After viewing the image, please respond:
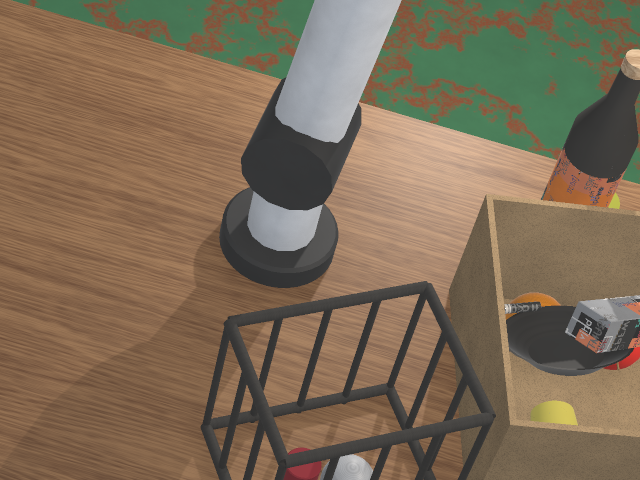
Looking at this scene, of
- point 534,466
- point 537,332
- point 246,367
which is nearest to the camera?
point 246,367

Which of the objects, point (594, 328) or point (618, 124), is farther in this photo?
point (618, 124)

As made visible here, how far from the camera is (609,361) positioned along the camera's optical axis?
5.661ft

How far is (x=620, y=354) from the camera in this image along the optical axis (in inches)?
67.99

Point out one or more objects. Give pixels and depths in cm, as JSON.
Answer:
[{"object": "plate", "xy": [553, 345], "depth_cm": 177.0}]

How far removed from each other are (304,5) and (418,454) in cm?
161.7

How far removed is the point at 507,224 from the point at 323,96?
0.922ft

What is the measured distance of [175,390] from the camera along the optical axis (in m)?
1.74

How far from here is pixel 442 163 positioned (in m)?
2.03

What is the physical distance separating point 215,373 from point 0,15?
0.67 metres

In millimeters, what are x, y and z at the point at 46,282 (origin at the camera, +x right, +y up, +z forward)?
(-302, -47, 1805)

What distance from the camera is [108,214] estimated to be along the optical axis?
6.180 ft

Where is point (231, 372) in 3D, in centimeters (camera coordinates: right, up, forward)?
(-9.6, -14.4, 177.2)

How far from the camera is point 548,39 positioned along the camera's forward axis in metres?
3.26

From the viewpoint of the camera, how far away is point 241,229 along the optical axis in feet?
6.10

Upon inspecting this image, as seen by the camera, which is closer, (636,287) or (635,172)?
(636,287)

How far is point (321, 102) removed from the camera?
5.465 feet

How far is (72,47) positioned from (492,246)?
2.090 feet
